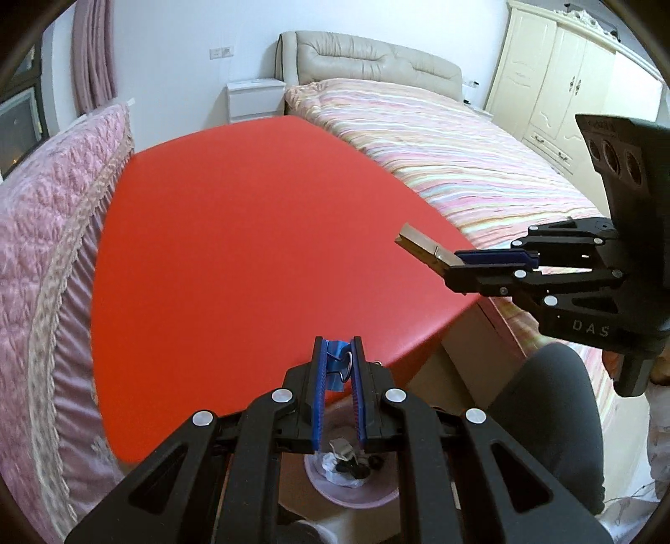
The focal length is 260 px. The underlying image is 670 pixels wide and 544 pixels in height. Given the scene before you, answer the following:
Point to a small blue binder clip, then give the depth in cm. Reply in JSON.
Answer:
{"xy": [336, 363], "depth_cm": 11.7}

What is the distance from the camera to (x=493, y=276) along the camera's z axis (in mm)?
128

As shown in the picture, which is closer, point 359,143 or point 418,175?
point 418,175

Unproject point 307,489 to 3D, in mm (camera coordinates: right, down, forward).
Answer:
(-71, 494, 471)

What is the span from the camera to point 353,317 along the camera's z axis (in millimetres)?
254

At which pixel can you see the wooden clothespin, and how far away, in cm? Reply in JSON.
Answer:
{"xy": [421, 245], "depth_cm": 15.0}

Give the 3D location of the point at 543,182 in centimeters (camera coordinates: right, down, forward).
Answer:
(101.4, -49.9, 89.6)

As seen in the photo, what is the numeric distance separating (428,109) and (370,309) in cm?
156.7

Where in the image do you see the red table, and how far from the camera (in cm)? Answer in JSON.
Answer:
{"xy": [251, 234], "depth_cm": 31.1}

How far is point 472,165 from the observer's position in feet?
2.418

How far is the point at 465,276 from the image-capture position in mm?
140

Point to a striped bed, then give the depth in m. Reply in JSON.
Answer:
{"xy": [460, 159], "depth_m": 0.758}

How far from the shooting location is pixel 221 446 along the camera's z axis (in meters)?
0.061

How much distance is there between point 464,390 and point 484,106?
3.073 m

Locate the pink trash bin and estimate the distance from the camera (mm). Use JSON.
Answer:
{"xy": [372, 493], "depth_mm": 395}

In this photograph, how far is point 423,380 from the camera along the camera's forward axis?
673mm

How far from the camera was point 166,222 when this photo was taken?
1.023 ft

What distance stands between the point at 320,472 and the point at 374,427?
1.848 ft

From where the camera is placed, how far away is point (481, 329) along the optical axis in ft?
1.651

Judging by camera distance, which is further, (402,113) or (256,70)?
(256,70)

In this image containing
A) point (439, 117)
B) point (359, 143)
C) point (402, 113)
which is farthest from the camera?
point (439, 117)

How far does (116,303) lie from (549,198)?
1337 mm
